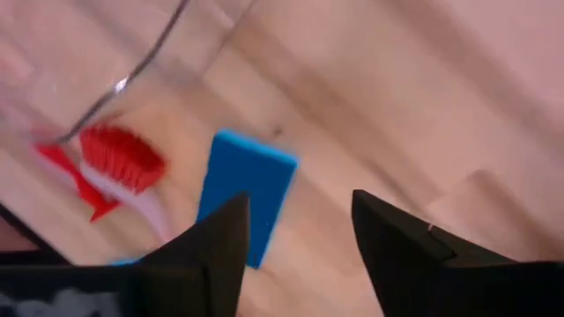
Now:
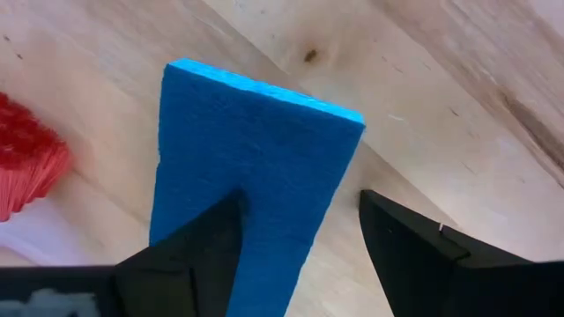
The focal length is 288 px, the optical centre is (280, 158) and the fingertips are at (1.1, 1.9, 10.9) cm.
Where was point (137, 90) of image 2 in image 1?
[198, 138]
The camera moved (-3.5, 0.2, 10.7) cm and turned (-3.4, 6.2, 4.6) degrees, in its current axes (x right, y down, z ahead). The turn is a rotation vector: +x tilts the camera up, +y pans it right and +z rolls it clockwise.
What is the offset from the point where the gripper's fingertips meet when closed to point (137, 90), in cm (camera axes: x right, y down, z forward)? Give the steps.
In image 1: (198, 138)
Lens distortion: small
Corrected for the turn = (198, 138) rotated by (3.4, -6.2, -4.6) degrees = (160, 128)
Shift in y = 128 − 90 = 38 px
Pixels from centre = 128 − 158 = -30 px
Depth = (focal length × move down − pixels from centre × move ahead) ÷ shift = (288 × 0.2 − (-30) × 10.7) ÷ 38 = (57.6 − (-321)) ÷ 38 = 378.6 ÷ 38 = 10.0 cm
Right of the camera = (x − centre x) × depth ÷ focal length = (137 − 280) × 10.0 ÷ 288 = -5.0 cm
Down from the camera = (y − centre y) × depth ÷ focal length = (90 − 158) × 10.0 ÷ 288 = -2.4 cm
From the fingertips = (right, down, depth) − fingertips = (-5.0, -2.4, 10.0) − (1.1, 1.9, 10.9) = (-6.1, -4.3, -0.9) cm
If I closed now, would that point be between the fingertips? no
